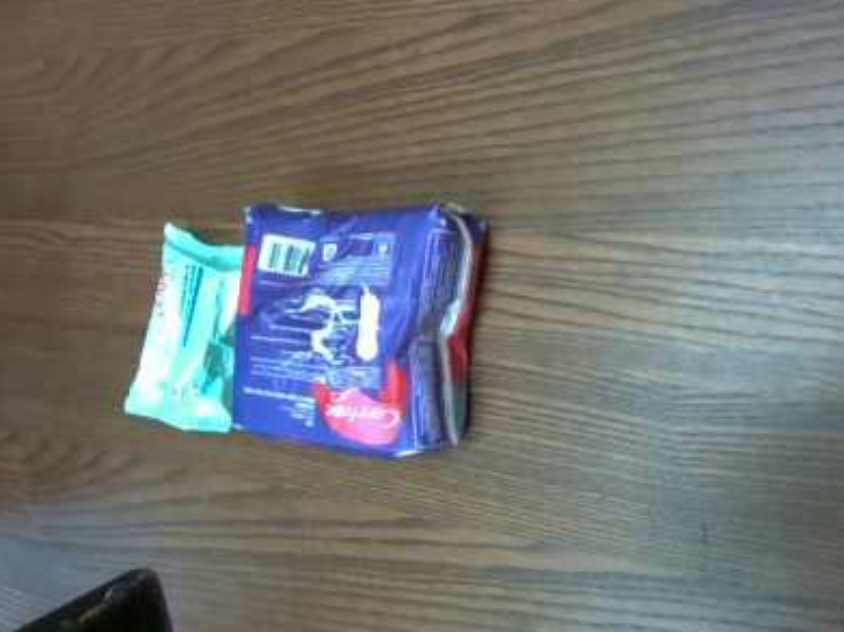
If you packed items into a bag while scanning the picture left to right, would the purple packet at column 359, row 279 go in after the green packet at column 180, row 389?
a. yes b. no
Answer: a
With x set to the purple packet at column 359, row 279's center column, would img[:, x:] contain the green packet at column 180, row 389's center?
a. yes b. no
Answer: b
